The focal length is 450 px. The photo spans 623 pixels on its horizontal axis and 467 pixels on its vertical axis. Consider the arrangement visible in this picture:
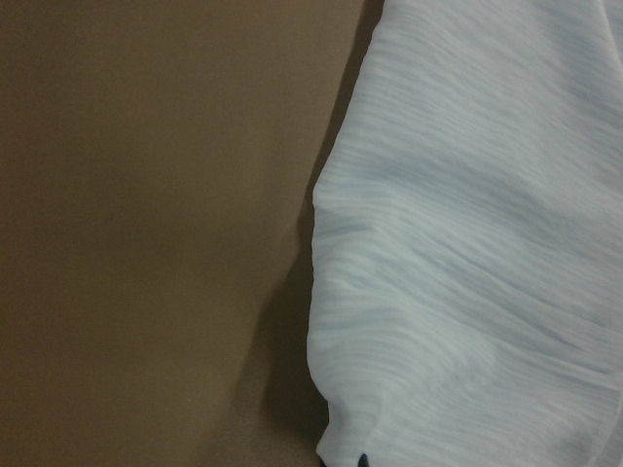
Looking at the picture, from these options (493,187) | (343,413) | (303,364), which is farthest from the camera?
(493,187)

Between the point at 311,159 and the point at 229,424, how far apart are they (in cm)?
12.2

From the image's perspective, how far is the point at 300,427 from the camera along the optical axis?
0.665 feet

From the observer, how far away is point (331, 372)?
0.178 metres

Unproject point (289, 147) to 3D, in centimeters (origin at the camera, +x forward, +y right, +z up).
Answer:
(20.3, -1.0, 4.0)

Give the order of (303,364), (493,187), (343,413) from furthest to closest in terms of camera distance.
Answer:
(493,187), (303,364), (343,413)

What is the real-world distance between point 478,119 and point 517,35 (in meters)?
0.051

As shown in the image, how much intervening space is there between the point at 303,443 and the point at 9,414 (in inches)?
4.69

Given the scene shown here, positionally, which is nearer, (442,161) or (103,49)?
(103,49)

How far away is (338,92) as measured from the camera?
20.9cm

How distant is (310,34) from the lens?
0.206 meters

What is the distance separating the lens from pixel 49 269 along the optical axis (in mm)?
178

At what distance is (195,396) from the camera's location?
0.191 meters

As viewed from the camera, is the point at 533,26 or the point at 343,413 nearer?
the point at 343,413

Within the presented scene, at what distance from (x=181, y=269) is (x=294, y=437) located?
0.296 ft

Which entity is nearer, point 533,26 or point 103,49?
point 103,49

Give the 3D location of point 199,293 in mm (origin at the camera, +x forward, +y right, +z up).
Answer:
(192, -48, -24)

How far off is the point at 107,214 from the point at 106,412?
8.0 centimetres

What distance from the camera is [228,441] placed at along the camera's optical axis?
19.5 cm

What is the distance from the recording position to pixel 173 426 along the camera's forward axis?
189 millimetres

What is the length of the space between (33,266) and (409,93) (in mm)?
178

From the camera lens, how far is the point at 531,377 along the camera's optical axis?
231mm

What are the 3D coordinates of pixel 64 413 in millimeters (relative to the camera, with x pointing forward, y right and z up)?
(178, -98, -70)
